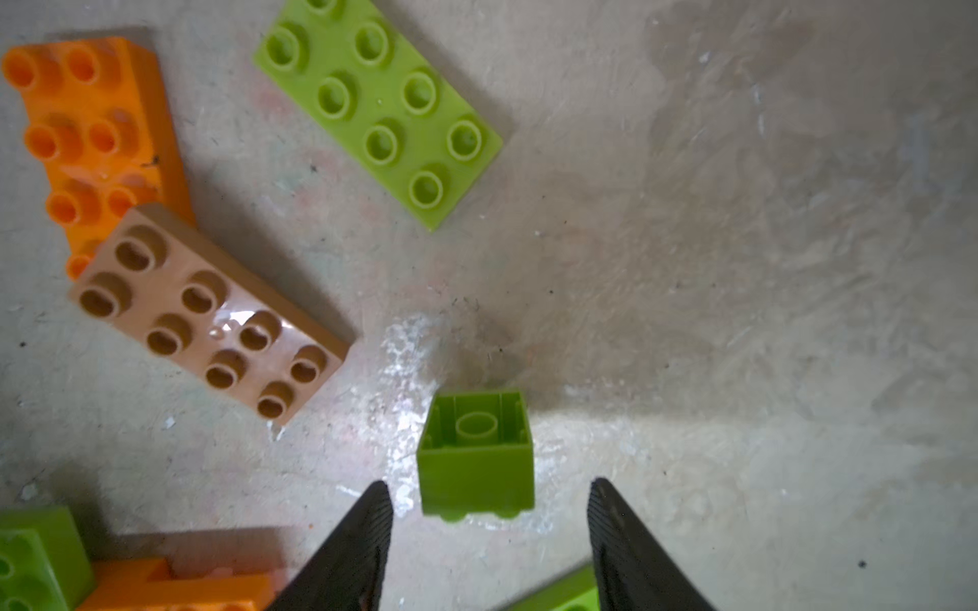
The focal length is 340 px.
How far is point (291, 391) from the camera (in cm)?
10.9
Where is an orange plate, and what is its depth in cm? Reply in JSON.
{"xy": [100, 136], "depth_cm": 9.2}
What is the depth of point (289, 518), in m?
0.13
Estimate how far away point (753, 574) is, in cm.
13.9
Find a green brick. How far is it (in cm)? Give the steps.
Position in the image: (337, 58)
Edges: (336, 140), (419, 53)
Size in the image = √((419 - 336)² + (140 - 53)²) = 120 px
True size ≈ 3.1 cm
Distance = focal length · true size / size in the image = 340 · 3.1 / 120 = 8.8 cm
